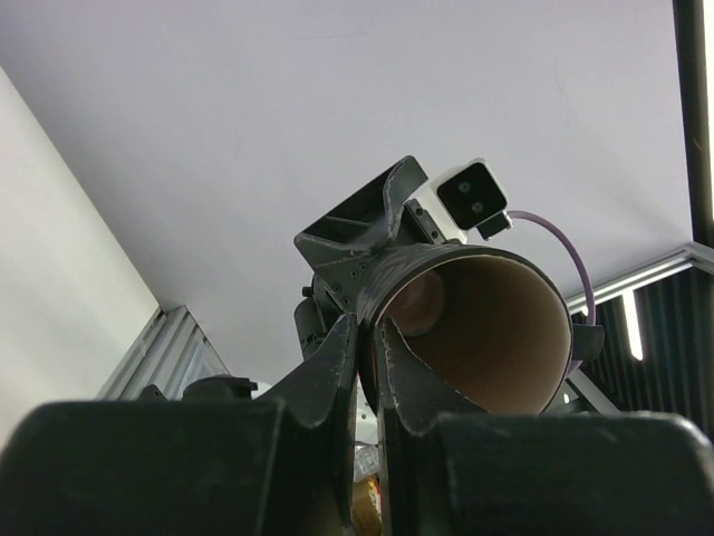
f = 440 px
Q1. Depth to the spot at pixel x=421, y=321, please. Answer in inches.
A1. approximately 8.3 inches

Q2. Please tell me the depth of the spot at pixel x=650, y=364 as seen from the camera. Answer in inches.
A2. approximately 135.9 inches

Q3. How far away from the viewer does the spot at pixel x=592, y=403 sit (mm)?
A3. approximately 4450 millimeters

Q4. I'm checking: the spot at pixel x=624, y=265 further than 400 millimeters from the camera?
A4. yes

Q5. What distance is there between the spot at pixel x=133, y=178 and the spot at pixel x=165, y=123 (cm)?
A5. approximately 10.3 centimeters

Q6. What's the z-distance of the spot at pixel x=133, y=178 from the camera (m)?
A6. approximately 0.681 meters

